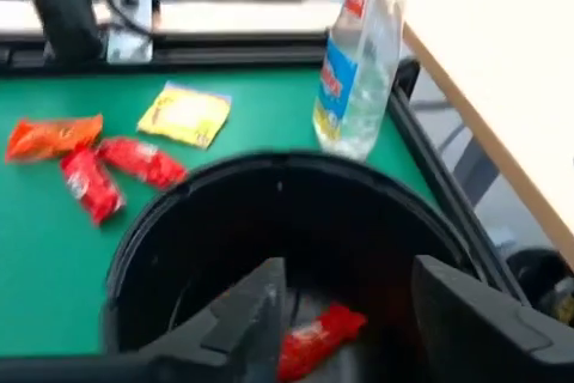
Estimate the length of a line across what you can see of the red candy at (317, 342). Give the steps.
True span ~ 2.8 cm
Edges: (305, 325), (328, 357)
Span in pixels = sqrt((328 - 305)**2 + (357 - 325)**2) = 39 px
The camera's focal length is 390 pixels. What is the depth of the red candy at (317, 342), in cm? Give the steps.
Depth = focal length * true span / span in pixels = 390 * 2.8 / 39 = 28.0 cm
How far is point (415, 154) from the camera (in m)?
0.435
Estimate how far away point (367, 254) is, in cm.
26.5
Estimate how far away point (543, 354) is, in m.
0.059
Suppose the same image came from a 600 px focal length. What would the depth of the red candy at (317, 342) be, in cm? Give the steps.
Depth = focal length * true span / span in pixels = 600 * 2.8 / 39 = 43.1 cm
